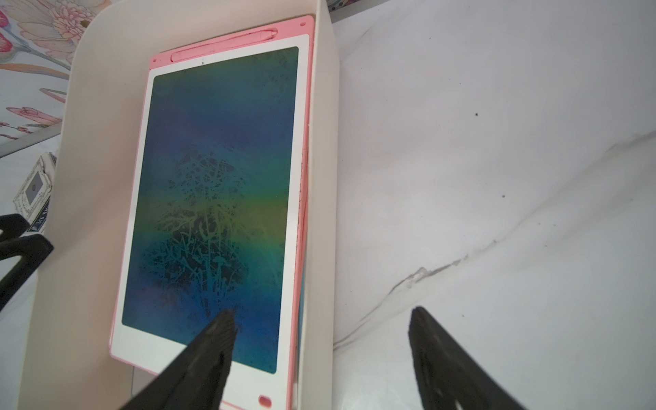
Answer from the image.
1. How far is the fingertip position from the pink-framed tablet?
12.4 centimeters
